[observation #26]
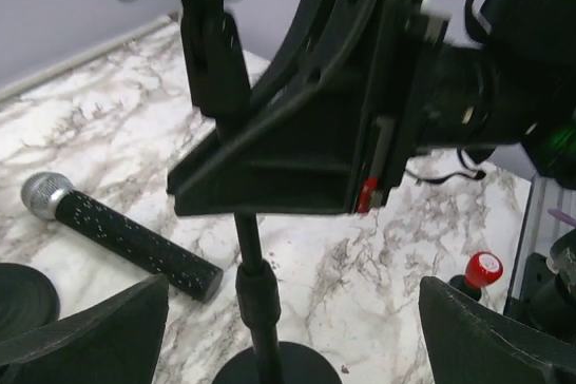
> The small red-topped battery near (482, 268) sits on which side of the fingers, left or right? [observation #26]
Right.
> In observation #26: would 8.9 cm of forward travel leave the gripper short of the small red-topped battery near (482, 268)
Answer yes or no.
Yes.
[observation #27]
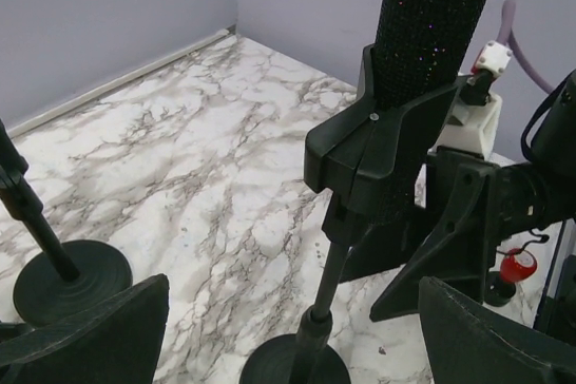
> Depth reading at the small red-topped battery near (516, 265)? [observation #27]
45.8 cm.
